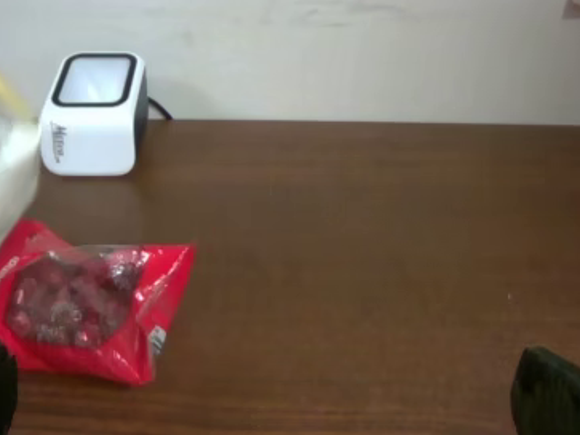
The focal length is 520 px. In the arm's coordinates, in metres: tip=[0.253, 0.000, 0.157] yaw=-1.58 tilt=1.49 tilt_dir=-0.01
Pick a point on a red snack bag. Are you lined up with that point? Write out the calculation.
Red snack bag: pixel (77, 303)
Spot straight below the gripper: below the image
Gap right in the image ≈ -0.103 m
Gap up in the image ≈ 0.152 m
Image right, in the arm's axes = (cos(yaw), sin(yaw)) = (cos(-1.58), sin(-1.58)) = (-0.009, -1.000)
Image up, in the arm's axes = (-sin(yaw), cos(yaw)) = (1.000, -0.009)
Move = gap right * image right + gap up * image up = -0.103 * (-0.009, -1.000) + 0.152 * (1.000, -0.009) = (0.153, 0.102) m
Goal = tip + move = (0.253, 0.000) + (0.153, 0.102) = (0.406, 0.102) m
Distance to move = sqrt(0.153^2 + 0.102^2) = 0.184 m
Lined up (within 0.02 m)? 0.184 >= 0.02, so no
